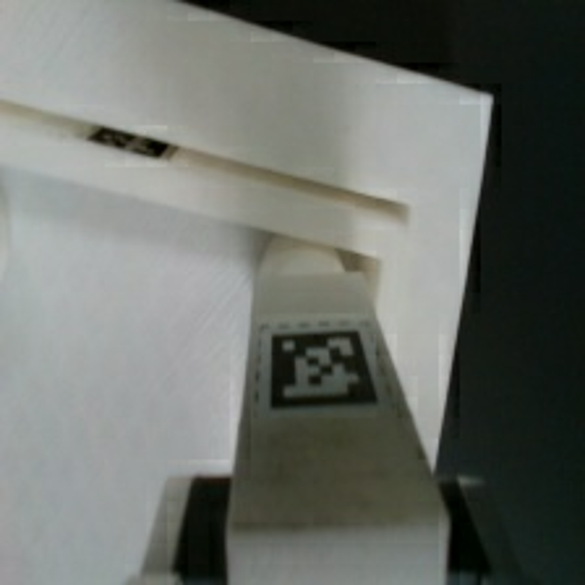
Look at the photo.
Guess how far the surface at x=312, y=468 is from the lens. I need it in millimeters. Answer: 66 mm.
At what distance from the camera does the surface at x=131, y=395 appear (millimeters)? Answer: 151 mm.
How distant is the surface at x=35, y=366 from the surface at x=312, y=468 (millimeters)? Answer: 123 mm.
Depth to the surface at x=137, y=403, please. I need it in millimeters. Answer: 152 mm.
Range to the surface at x=87, y=259 (millimeters)? Answer: 140 mm.
